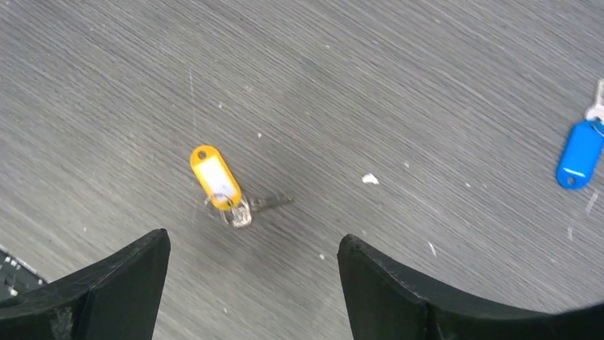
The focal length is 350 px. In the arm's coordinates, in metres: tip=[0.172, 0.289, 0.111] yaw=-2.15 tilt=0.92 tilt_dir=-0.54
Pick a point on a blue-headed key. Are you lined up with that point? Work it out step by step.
Blue-headed key: pixel (587, 137)
Spot straight below the gripper: (261, 232)
Offset right in the picture ~ 0.224 m
Offset up in the picture ~ 0.065 m
Picture right, in the arm's axes = (cos(yaw), sin(yaw)) = (cos(-2.15), sin(-2.15)) = (-0.547, -0.837)
Picture up, in the arm's axes = (-sin(yaw), cos(yaw)) = (0.837, -0.547)
Move = offset right * picture right + offset up * picture up = 0.224 * (-0.547, -0.837) + 0.065 * (0.837, -0.547) = (-0.068, -0.223) m
New position = tip + move = (0.172, 0.289) + (-0.068, -0.223) = (0.104, 0.066) m
Distance to move = sqrt((-0.068)**2 + (-0.223)**2) = 0.233 m
Lined up (within 0.02 m)? 0.233 >= 0.02, so no
